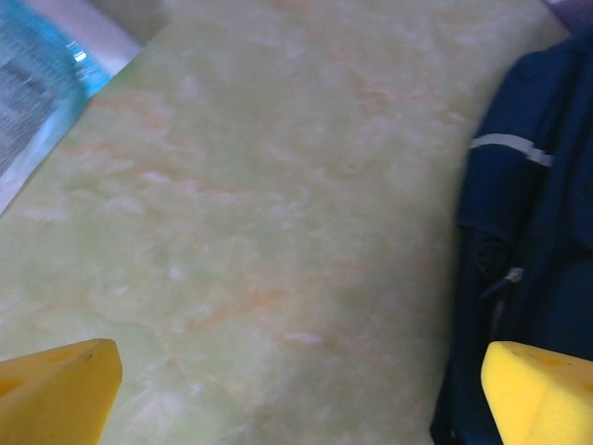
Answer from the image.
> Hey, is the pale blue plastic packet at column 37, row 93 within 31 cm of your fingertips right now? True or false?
true
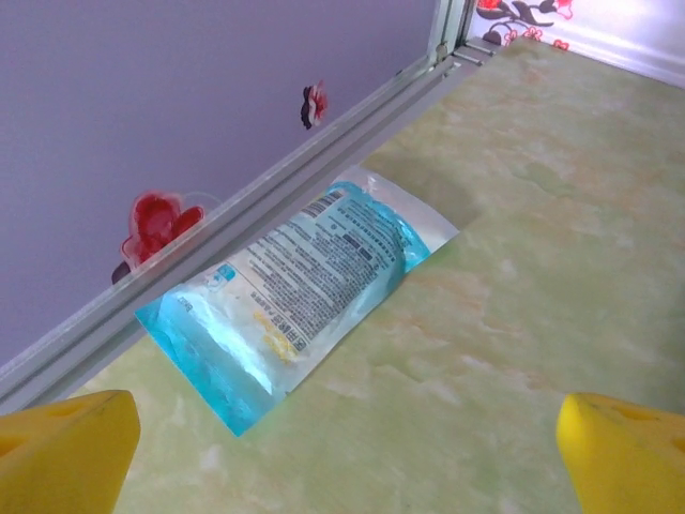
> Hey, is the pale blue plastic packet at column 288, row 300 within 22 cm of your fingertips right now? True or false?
true
